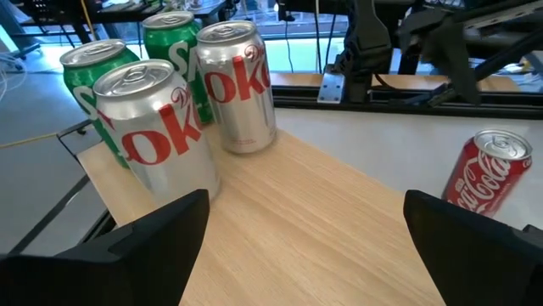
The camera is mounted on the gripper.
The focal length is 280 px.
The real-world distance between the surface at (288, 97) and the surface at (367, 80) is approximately 17.9 cm.
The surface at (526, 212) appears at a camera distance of 37.5 cm.
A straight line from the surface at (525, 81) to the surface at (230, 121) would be 68.7 cm long.
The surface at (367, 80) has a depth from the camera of 55.9 cm.
